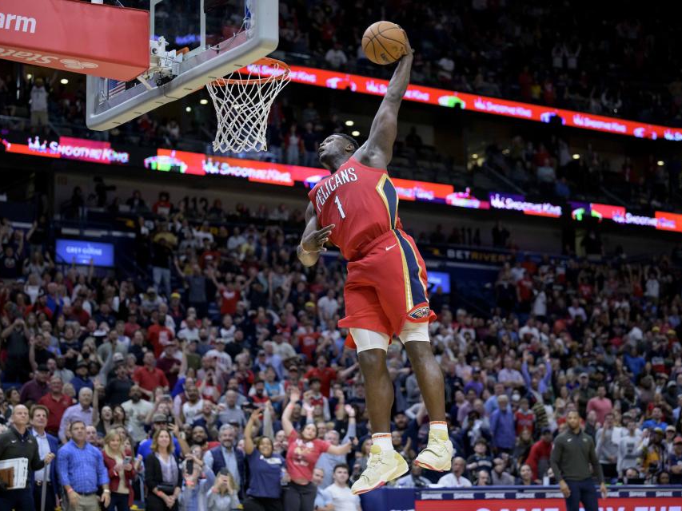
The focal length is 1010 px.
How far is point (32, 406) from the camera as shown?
43.1 feet

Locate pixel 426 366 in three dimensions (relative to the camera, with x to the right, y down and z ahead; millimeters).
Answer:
(490, 634, 5768)

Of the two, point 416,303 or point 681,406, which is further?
point 681,406

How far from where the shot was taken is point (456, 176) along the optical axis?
1209 inches

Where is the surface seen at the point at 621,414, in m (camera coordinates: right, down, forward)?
(5.36, 3.05, 19.25)

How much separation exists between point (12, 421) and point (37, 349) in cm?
461

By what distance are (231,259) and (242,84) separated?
46.3 feet

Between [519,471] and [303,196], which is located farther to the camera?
[303,196]

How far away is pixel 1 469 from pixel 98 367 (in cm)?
442

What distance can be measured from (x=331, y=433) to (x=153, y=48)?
7.73m

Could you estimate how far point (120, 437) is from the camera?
12.6 meters

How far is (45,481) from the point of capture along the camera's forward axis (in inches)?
473

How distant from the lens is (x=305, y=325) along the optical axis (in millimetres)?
20356

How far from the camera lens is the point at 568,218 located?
32069mm

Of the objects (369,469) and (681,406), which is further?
(681,406)

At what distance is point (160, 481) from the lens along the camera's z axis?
12309 mm

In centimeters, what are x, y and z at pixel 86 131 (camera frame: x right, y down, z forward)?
(-620, -303, 2452)

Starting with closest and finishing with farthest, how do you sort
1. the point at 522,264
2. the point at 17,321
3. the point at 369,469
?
the point at 369,469 → the point at 17,321 → the point at 522,264

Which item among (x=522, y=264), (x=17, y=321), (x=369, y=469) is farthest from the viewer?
(x=522, y=264)

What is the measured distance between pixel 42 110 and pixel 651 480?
15740 mm

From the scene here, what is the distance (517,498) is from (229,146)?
728 cm

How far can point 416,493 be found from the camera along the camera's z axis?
12950mm

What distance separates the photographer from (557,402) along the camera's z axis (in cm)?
1794
